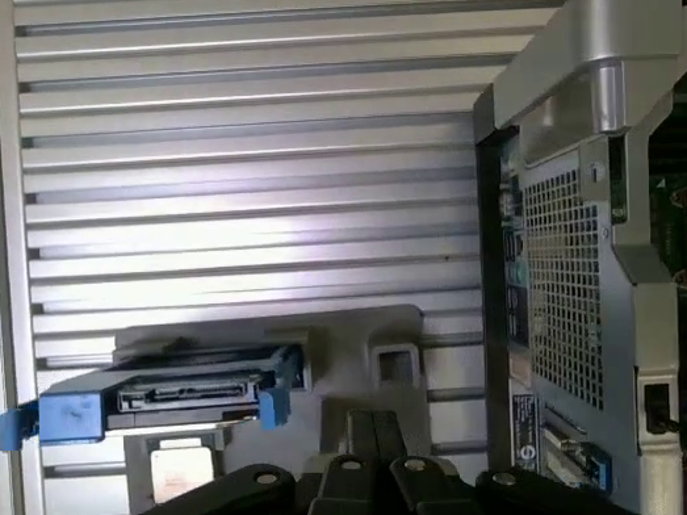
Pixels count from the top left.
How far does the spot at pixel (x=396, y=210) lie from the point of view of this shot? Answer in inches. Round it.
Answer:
15in
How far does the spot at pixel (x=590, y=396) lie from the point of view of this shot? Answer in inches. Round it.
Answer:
9in
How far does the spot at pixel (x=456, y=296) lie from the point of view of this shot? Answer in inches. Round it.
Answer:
15in
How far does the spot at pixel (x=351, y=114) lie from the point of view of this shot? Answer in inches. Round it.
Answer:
15in
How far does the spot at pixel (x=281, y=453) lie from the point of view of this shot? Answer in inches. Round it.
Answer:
14in
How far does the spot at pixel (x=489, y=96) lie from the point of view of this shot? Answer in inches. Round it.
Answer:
13in
